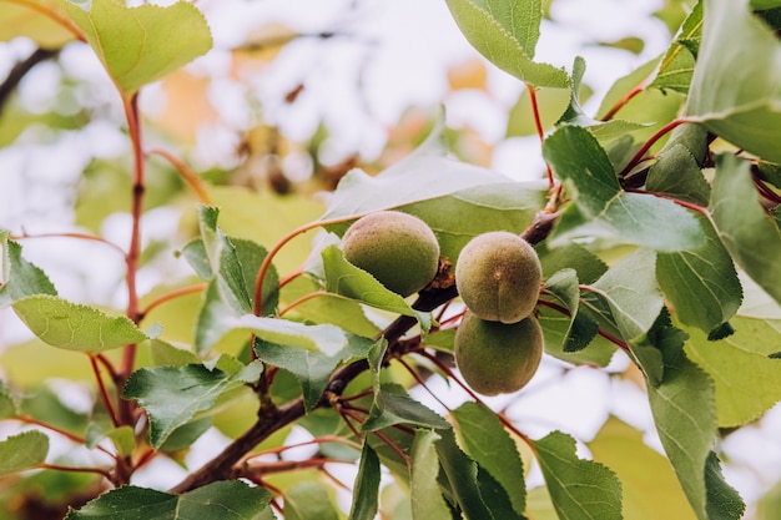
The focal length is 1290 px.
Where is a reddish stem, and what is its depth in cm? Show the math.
Location: (132, 246)
Edges: (127, 423), (137, 94)
Apparent size = √((137 − 127)² + (423 − 94)²) = 329 px
Physical size ≈ 13.5 cm
Depth = focal length × physical size ÷ apparent size = 1290 × 13.5 ÷ 329 = 52.9 cm
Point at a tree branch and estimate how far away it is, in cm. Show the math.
Location: (338, 377)
Edges: (170, 489), (555, 216)
Apparent size = √((555 − 170)² + (489 − 216)²) = 472 px
Physical size ≈ 15.9 cm
Depth = focal length × physical size ÷ apparent size = 1290 × 15.9 ÷ 472 = 43.5 cm
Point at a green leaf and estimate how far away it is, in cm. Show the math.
Location: (429, 186)
Edges: (337, 186), (537, 186)
Apparent size = 537 − 337 = 200 px
Physical size ≈ 7.1 cm
Depth = focal length × physical size ÷ apparent size = 1290 × 7.1 ÷ 200 = 45.8 cm
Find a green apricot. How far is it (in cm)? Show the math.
Location: (393, 250)
Edges: (348, 228), (437, 269)
Apparent size = √((437 − 348)² + (269 − 228)²) = 98 px
Physical size ≈ 3.1 cm
Depth = focal length × physical size ÷ apparent size = 1290 × 3.1 ÷ 98 = 40.8 cm
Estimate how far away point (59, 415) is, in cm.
66.8
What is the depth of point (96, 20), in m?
0.450
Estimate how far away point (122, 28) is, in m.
0.454
